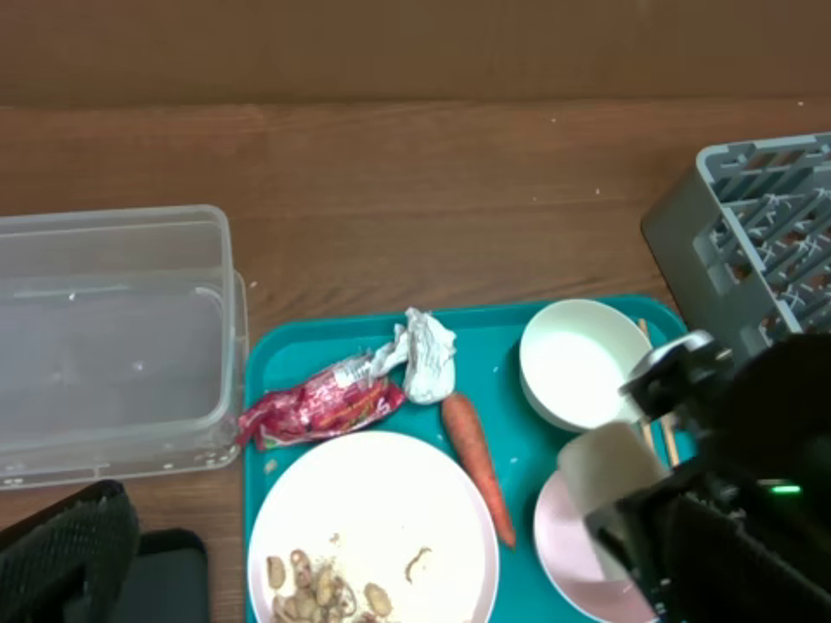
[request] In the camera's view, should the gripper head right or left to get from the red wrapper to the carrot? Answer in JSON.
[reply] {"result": "right"}
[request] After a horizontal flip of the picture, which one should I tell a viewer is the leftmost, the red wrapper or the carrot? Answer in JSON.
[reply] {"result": "the carrot"}
